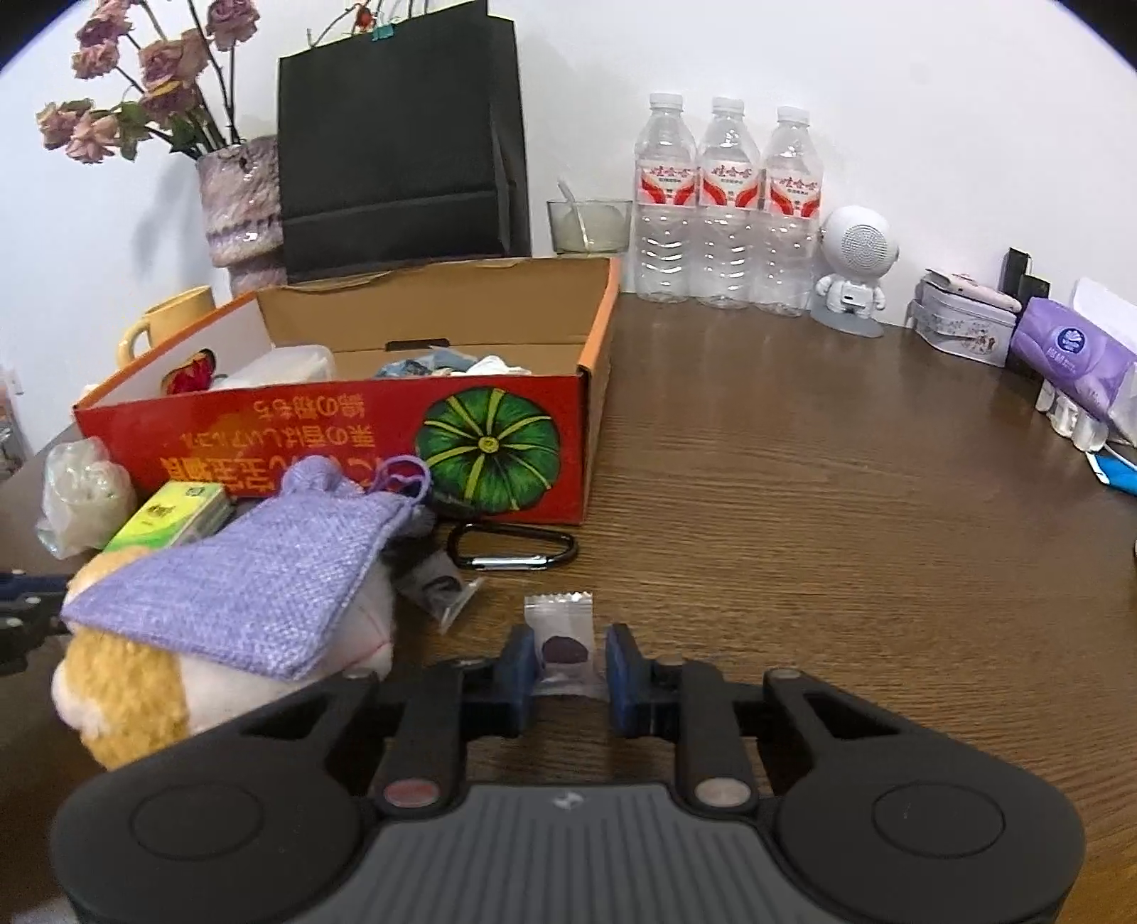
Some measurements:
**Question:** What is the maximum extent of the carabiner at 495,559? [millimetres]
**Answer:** Approx. 54 millimetres

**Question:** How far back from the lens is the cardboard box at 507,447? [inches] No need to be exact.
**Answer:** Approx. 8 inches

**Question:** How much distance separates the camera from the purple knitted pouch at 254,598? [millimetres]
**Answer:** Approx. 108 millimetres

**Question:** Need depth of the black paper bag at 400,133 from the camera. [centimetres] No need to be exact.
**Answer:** Approx. 39 centimetres

